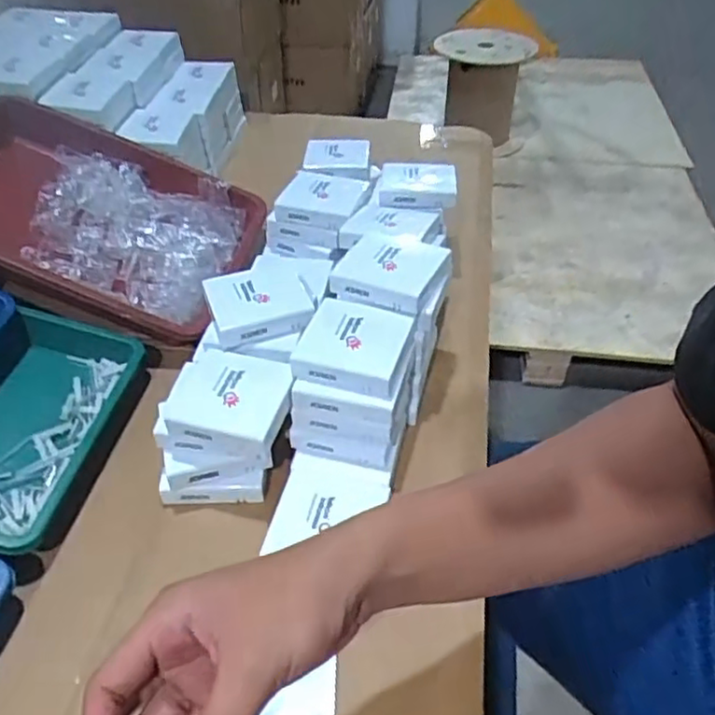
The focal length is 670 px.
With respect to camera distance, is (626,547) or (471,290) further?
(471,290)

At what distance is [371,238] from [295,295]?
0.315 ft

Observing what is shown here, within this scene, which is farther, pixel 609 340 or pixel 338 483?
pixel 609 340

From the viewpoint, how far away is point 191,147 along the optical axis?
0.850m

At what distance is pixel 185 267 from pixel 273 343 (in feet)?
0.652

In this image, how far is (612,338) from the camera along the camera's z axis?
1711 mm

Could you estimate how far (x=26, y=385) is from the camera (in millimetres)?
629

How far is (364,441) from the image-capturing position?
551mm

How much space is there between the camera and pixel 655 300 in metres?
1.826

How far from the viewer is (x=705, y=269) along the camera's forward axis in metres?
1.971

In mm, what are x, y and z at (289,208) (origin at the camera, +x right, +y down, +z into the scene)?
(-71, -157, 703)

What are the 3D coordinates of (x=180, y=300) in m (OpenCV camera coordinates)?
(-0.189, -0.061, 0.711)

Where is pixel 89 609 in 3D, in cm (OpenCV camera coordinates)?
(-20.1, 18.8, 50.2)

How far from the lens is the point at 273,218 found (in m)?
0.712

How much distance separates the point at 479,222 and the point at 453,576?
600mm

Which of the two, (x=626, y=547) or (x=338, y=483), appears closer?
(x=626, y=547)

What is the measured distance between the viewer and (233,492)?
0.557 meters

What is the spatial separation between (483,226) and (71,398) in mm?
545

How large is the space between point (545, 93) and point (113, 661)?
2.808 m

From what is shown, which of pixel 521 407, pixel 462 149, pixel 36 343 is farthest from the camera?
pixel 521 407

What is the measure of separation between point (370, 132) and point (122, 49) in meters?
0.367

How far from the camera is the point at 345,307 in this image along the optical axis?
579 mm

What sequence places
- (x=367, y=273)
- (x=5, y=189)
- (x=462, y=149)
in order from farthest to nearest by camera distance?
(x=462, y=149) → (x=5, y=189) → (x=367, y=273)
